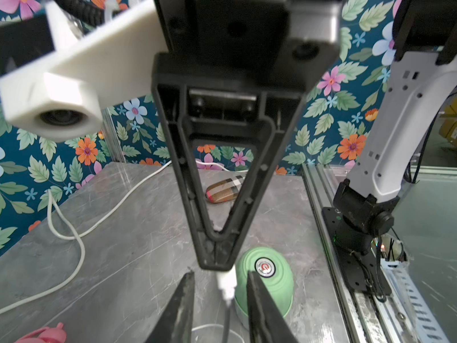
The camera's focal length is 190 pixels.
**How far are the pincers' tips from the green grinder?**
20.5 centimetres

